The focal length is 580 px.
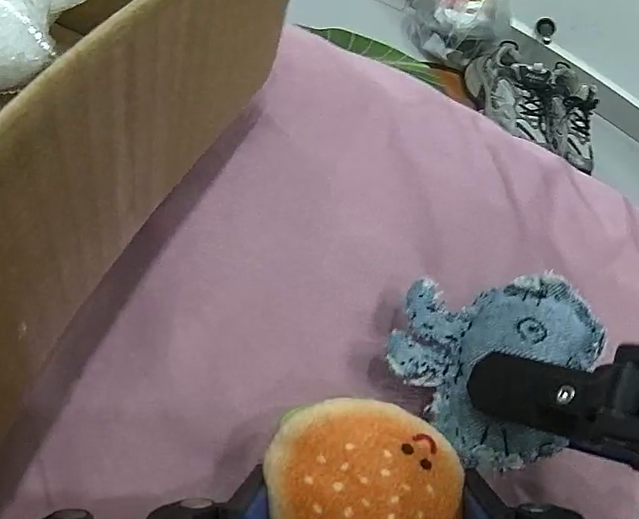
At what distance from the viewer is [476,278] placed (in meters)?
0.206

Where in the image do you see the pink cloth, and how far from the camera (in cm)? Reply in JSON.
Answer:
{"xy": [236, 292], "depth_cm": 17.9}

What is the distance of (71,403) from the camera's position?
0.483 feet

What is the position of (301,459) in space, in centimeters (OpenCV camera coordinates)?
(-0.4, 4.4, 12.2)

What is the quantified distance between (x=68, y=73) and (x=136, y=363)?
96mm

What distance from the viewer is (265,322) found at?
0.580ft

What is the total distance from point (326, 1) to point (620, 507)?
3.480ft

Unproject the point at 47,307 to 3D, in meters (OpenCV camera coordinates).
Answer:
(-0.061, 0.009, 0.118)

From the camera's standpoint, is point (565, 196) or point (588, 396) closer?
point (588, 396)

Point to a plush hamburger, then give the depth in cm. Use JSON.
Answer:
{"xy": [367, 505], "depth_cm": 11.3}

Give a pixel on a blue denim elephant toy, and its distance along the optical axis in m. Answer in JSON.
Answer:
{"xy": [522, 331], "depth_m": 0.158}

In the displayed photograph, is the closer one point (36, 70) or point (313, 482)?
point (313, 482)

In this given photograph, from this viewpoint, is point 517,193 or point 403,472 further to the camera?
point 517,193

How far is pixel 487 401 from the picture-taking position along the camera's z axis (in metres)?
0.136

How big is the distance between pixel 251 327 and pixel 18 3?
133 mm

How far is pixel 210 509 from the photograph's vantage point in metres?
0.101

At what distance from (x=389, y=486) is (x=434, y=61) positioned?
41.00 inches

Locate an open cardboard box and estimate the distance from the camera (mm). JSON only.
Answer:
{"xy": [81, 138], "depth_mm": 99}

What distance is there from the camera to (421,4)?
1.074 m

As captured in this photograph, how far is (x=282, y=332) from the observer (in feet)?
0.580

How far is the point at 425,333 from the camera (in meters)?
0.172
